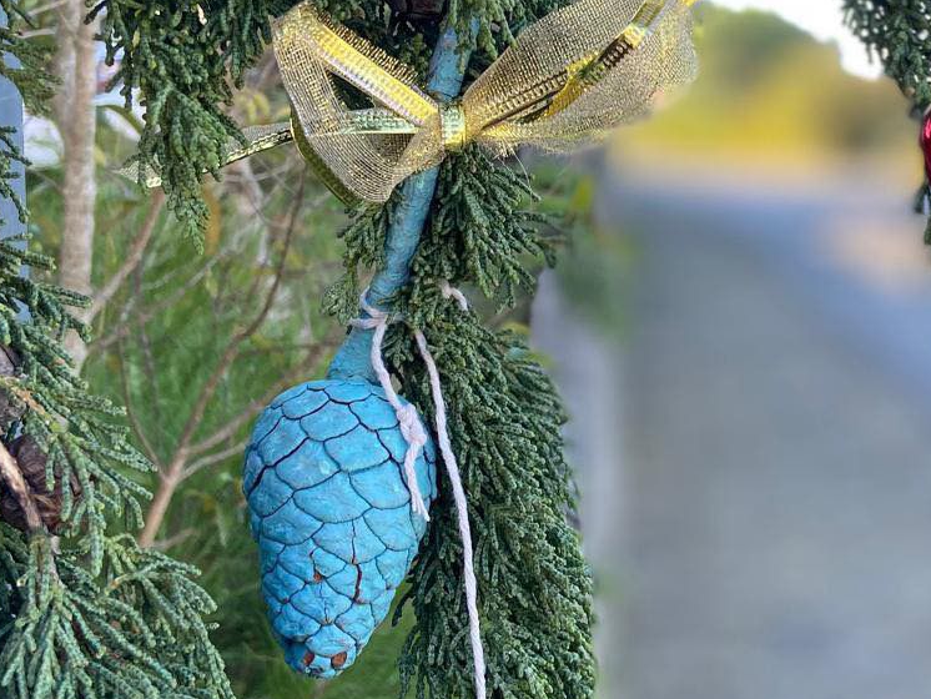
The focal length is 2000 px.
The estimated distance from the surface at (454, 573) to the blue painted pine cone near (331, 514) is 1.3 inches.
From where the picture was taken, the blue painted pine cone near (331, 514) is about 15.9 inches away.
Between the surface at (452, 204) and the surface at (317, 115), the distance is 1.4 inches.
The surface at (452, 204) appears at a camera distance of 16.9 inches.
